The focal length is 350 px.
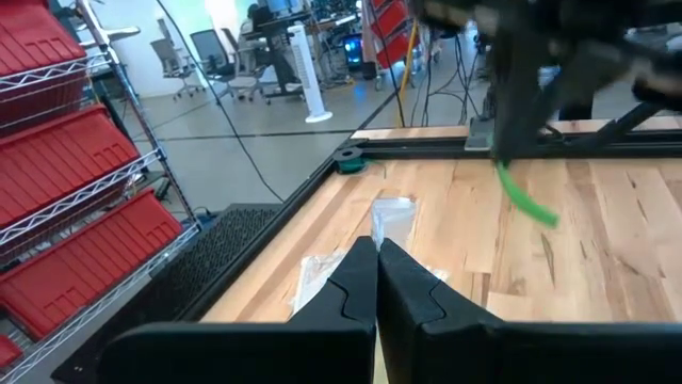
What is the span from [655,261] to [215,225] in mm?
957

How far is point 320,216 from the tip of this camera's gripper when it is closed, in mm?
541

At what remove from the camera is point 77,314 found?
1.080 metres

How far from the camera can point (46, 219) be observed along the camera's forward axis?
3.290 feet

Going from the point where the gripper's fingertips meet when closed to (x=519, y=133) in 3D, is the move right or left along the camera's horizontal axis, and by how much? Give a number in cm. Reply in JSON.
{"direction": "right", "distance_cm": 9.2}

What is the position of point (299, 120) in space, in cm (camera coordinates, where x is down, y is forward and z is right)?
(-81.2, 373.4, -47.5)

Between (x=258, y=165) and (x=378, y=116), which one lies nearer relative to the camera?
(x=258, y=165)

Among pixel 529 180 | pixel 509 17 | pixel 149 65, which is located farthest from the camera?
pixel 149 65

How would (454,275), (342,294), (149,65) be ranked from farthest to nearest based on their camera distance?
(149,65)
(454,275)
(342,294)

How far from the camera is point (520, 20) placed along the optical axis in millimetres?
189

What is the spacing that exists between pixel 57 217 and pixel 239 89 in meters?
4.061

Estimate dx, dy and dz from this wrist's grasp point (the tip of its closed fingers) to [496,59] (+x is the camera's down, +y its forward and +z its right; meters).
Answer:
(-0.106, 0.109, 0.087)

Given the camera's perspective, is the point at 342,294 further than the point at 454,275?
No

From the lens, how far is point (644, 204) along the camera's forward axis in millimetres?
483

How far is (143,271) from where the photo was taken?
4.103 feet

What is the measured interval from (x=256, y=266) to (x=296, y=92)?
409.7cm

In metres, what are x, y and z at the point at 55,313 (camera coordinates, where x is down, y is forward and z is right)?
(0.361, 1.046, -0.882)

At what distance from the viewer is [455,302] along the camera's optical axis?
6.5 cm

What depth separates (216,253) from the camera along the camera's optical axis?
2.866 ft

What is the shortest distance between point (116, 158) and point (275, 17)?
340.2 cm

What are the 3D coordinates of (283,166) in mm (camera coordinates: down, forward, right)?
(-224, 2740, -475)

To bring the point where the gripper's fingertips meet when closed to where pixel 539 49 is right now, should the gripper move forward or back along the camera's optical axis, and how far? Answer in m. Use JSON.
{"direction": "forward", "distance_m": 0.081}

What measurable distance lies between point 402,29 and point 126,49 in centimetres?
357.0

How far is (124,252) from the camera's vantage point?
122.7 cm

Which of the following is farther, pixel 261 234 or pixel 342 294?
pixel 261 234

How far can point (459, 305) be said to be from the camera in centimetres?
6.4

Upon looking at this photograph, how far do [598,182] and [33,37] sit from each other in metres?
1.439
